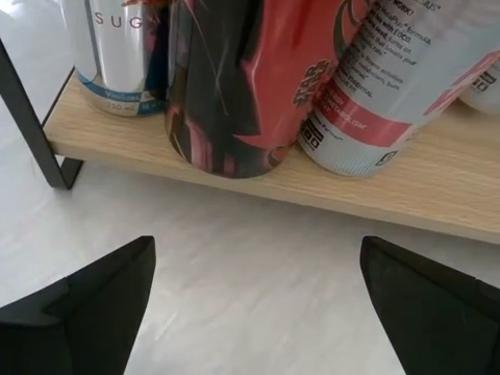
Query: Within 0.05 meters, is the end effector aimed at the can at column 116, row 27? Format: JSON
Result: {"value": false}
